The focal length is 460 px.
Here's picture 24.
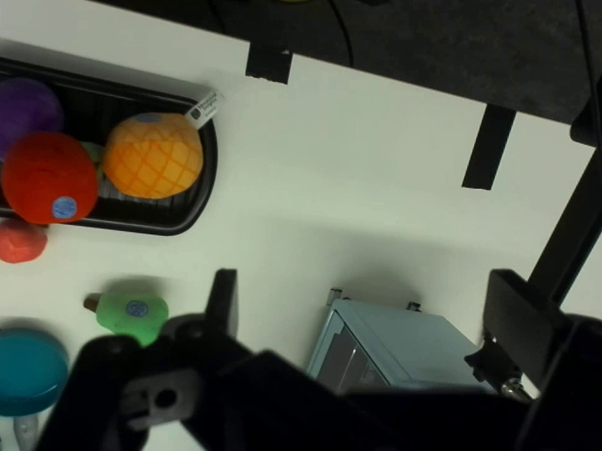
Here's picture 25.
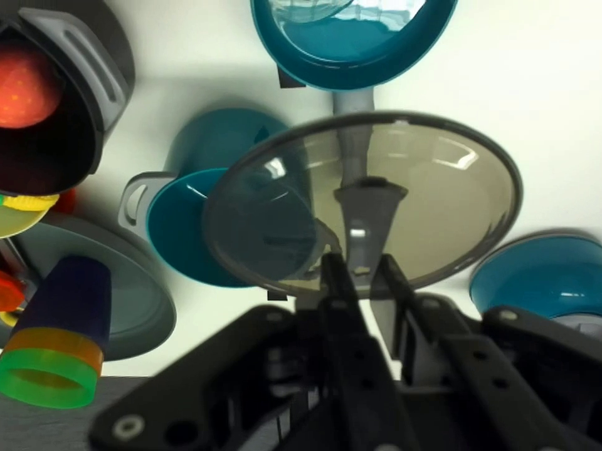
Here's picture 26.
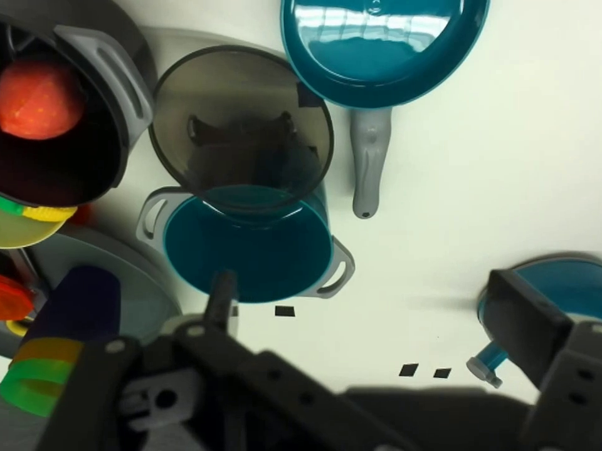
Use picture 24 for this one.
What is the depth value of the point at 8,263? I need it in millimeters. 459
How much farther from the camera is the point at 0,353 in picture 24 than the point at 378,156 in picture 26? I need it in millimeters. 197
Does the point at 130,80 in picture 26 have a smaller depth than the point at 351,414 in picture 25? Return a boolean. False
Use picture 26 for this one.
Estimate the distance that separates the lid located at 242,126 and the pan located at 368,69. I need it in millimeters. 96
